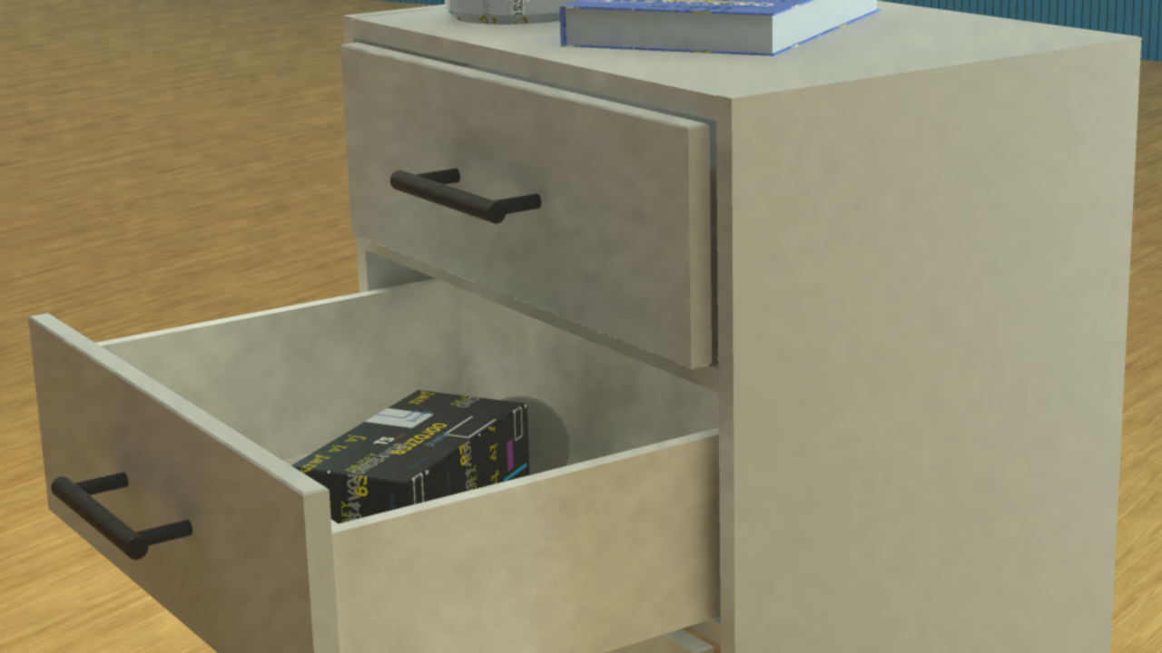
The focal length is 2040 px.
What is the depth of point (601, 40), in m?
1.062
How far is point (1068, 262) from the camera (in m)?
1.051
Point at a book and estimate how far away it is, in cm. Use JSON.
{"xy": [705, 24], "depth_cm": 103.4}
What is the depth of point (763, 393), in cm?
95.5
